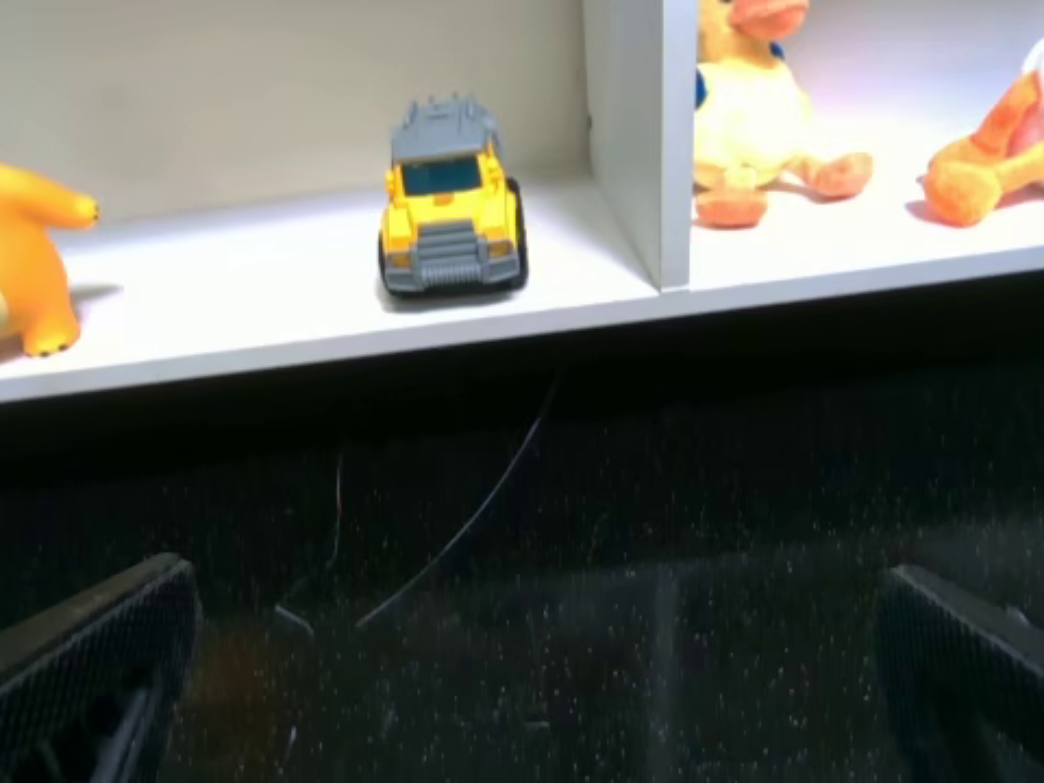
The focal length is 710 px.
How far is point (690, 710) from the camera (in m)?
0.243
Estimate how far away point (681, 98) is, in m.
0.254
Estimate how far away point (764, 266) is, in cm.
30.2
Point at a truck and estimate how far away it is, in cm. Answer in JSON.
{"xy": [451, 242], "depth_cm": 28.4}
